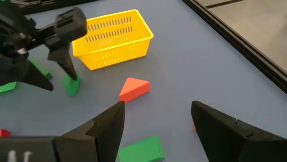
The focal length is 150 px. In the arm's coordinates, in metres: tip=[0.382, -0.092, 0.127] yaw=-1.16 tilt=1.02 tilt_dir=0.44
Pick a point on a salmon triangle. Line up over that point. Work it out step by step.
Salmon triangle: pixel (134, 87)
Going straight down, the gripper lands at: (155, 146)
Error right in the image ≈ -0.032 m
Error up in the image ≈ 0.090 m
Image right, in the arm's axes = (cos(yaw), sin(yaw)) = (cos(-1.16), sin(-1.16)) = (0.399, -0.917)
Image up, in the arm's axes = (-sin(yaw), cos(yaw)) = (0.917, 0.399)
Move = error right * image right + error up * image up = -0.032 * (0.399, -0.917) + 0.090 * (0.917, 0.399) = (0.070, 0.065) m
Goal = tip + move = (0.382, -0.092) + (0.070, 0.065) = (0.452, -0.027) m
Length of the move = sqrt(0.070^2 + 0.065^2) = 0.096 m
Lined up before the move (within 0.02 m)? 0.096 >= 0.02, so no
